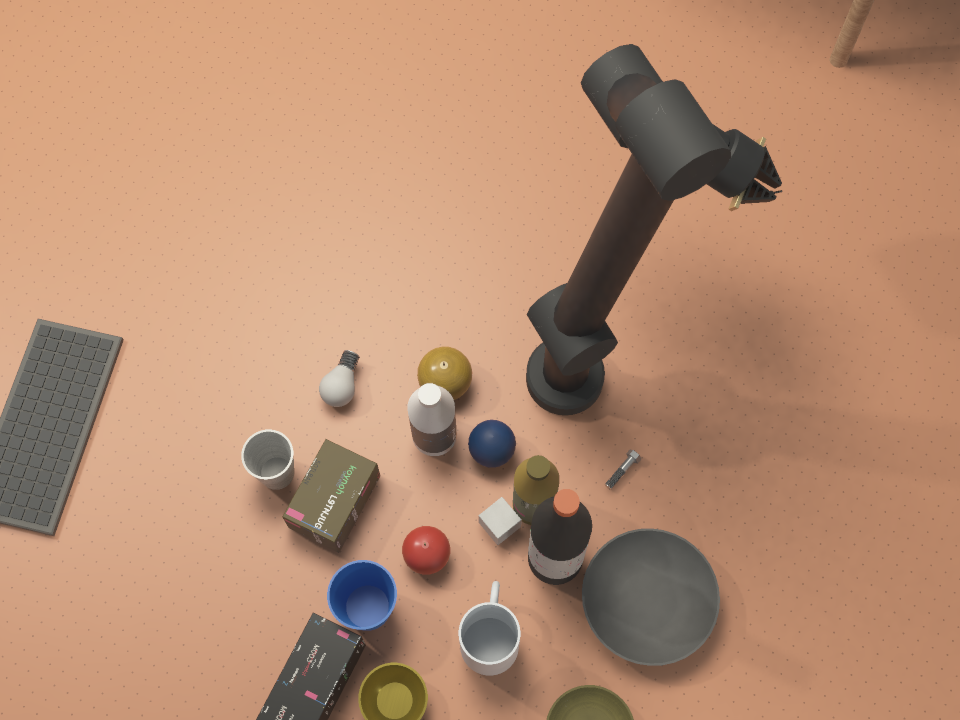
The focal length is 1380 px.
Please verify whether the lens is less than 100 centimetres from the cup near (269, 458).
nope
Checking: how far is the box near (332, 495) from my camera right now? Measure in cm.
186 centimetres
What's the z-distance of the ball near (492, 443) from the camera? Measure in cm.
188 centimetres
400 centimetres — is the spot at (389, 615) closer than that to the camera?
yep
